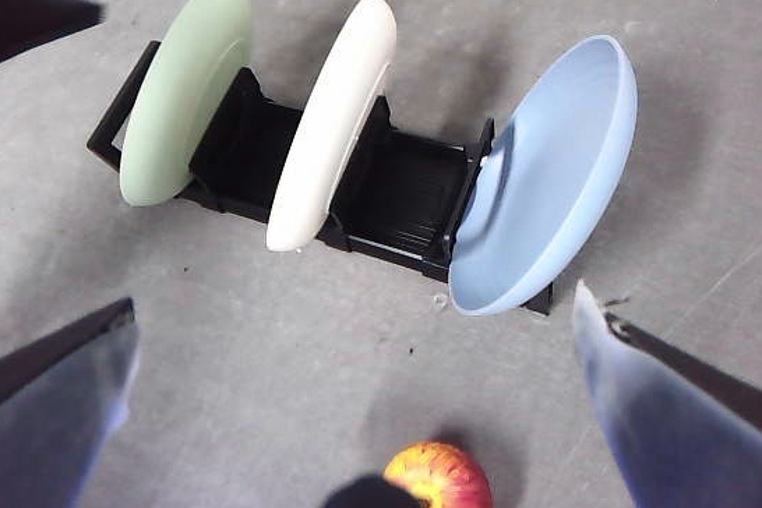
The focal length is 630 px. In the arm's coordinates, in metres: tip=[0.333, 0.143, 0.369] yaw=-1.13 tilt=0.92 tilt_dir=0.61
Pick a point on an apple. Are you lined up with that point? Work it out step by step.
Apple: at (450, 483)
Where the gripper would land if lowered vertically: (459, 476)
Error right in the picture ≈ -0.006 m
Error up in the picture ≈ -0.004 m
Picture right, in the arm's axes = (cos(yaw), sin(yaw)) = (cos(-1.13), sin(-1.13)) = (0.427, -0.904)
Picture up, in the arm's axes = (-sin(yaw), cos(yaw)) = (0.904, 0.427)
Move = error right · picture right + error up · picture up = -0.006 · (0.427, -0.904) + (-0.004) · (0.904, 0.427) = (-0.006, 0.004) m
Target = tip + move = (0.333, 0.143) + (-0.006, 0.004) = (0.327, 0.147) m
Distance to move = √((-0.006)² + 0.004²) = 0.007 m
Lined up (within 0.02 m)? 0.007 < 0.02, so yes
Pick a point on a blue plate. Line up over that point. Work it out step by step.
Blue plate: at (551, 172)
Where the gripper would land if lowered vertically: (459, 476)
Error right in the picture ≈ 0.076 m
Error up in the picture ≈ 0.182 m
Picture right, in the arm's axes = (cos(yaw), sin(yaw)) = (cos(-1.13), sin(-1.13)) = (0.427, -0.904)
Picture up, in the arm's axes = (-sin(yaw), cos(yaw)) = (0.904, 0.427)
Move = error right · picture right + error up · picture up = 0.076 · (0.427, -0.904) + 0.182 · (0.904, 0.427) = (0.197, 0.009) m
Target = tip + move = (0.333, 0.143) + (0.197, 0.009) = (0.530, 0.152) m
Distance to move = √(0.197² + 0.009²) = 0.197 m
Lined up before moving (within 0.02 m)? 0.197 ≥ 0.02, so no
